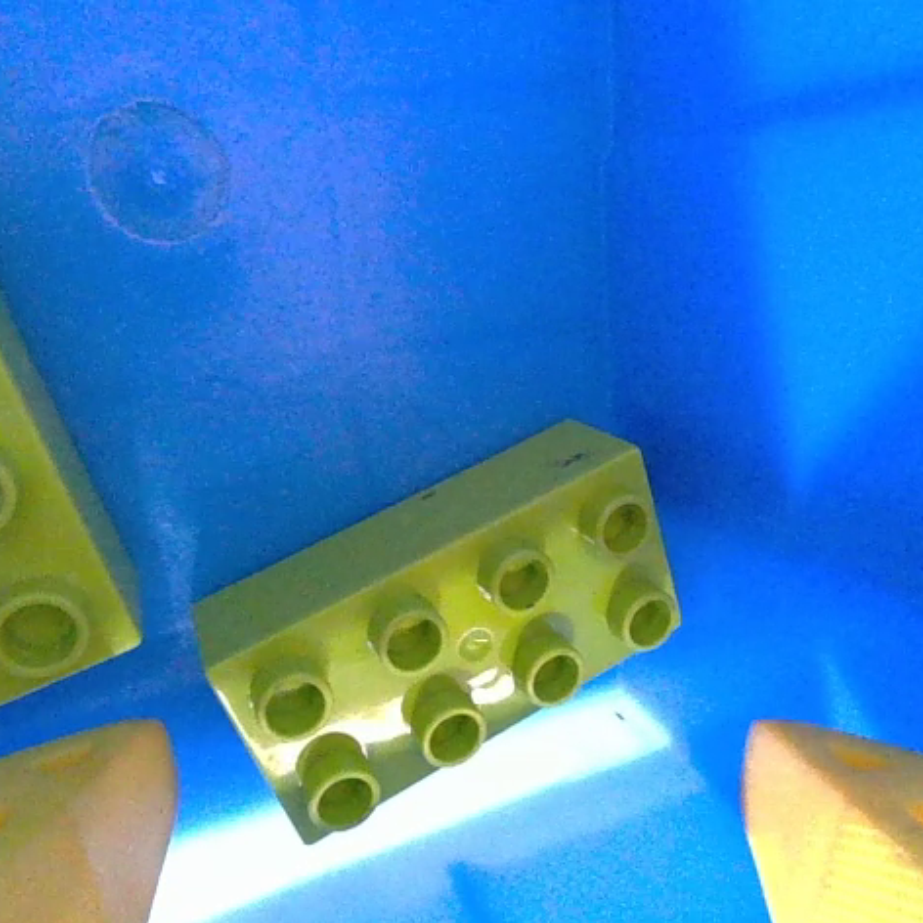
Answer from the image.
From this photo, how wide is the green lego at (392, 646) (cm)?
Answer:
3.7 cm
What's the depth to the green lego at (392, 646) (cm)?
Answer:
10.0 cm
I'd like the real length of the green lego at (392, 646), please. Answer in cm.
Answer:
6.3 cm
